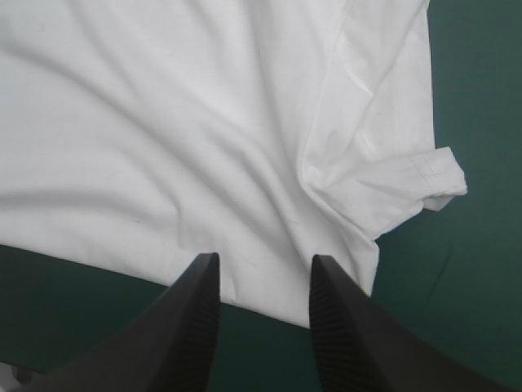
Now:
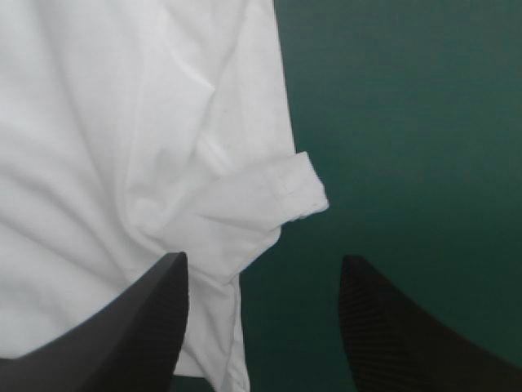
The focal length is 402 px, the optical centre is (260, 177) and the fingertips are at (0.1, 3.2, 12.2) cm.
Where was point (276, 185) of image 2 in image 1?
[423, 167]
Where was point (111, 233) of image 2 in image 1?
[281, 191]
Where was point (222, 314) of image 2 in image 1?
[367, 264]
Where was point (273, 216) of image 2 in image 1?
[420, 189]
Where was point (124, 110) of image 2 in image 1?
[310, 98]
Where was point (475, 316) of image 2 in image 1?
out of view
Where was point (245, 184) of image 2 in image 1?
[397, 164]
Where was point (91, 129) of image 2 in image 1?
[286, 109]
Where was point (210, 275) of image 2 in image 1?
[361, 229]
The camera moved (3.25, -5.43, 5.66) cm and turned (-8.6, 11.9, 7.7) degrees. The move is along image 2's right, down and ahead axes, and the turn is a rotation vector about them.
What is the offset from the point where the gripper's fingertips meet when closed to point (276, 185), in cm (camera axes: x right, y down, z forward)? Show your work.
In image 1: (423, 167)
Lens distortion: small
With the camera's turn undone = (423, 167) rotated by (8.6, -11.9, -7.7) degrees = (328, 93)
Disparity in y = 93 − 185 = -92 px
Pixels from centre = 93 − 177 = -84 px
Depth = (focal length × move down − pixels from centre × move ahead) ÷ disparity = (402 × (-5.43) − (-84) × 5.66) ÷ (-92) = (-2182.86 − (-475.44)) ÷ (-92) = -1707.42 ÷ (-92) = 18.6 cm
Right of the camera = (x − centre x) × depth ÷ focal length = (276 − 260) × 18.6 ÷ 402 = 0.7 cm
Down from the camera = (y − centre y) × depth ÷ focal length = (185 − 177) × 18.6 ÷ 402 = 0.4 cm
From the fingertips = (right, down, depth) − fingertips = (0.7, 0.4, 18.6) − (0.1, 3.2, 12.2) = (0.6, -2.8, 6.4) cm
Between the fingers? no
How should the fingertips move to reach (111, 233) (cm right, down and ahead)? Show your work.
In image 1: (281, 191)
Lens distortion: small
With the camera's turn undone = (281, 191) rotated by (8.6, -11.9, -7.7) degrees = (195, 133)
Disparity in y = 133 − 233 = -100 px
Pixels from centre = 133 − 177 = -44 px
Depth = (focal length × move down − pixels from centre × move ahead) ÷ disparity = (402 × (-5.43) − (-44) × 5.66) ÷ (-100) = (-2182.86 − (-249.04)) ÷ (-100) = -1933.82 ÷ (-100) = 19.3 cm
Right of the camera = (x − centre x) × depth ÷ focal length = (111 − 260) × 19.3 ÷ 402 = -7.2 cm
Down from the camera = (y − centre y) × depth ÷ focal length = (233 − 177) × 19.3 ÷ 402 = 2.7 cm
From the fingertips = (right, down, depth) − fingertips = (-7.2, 2.7, 19.3) − (0.1, 3.2, 12.2) = (-7.3, -0.5, 7.1) cm
Between the fingers? no
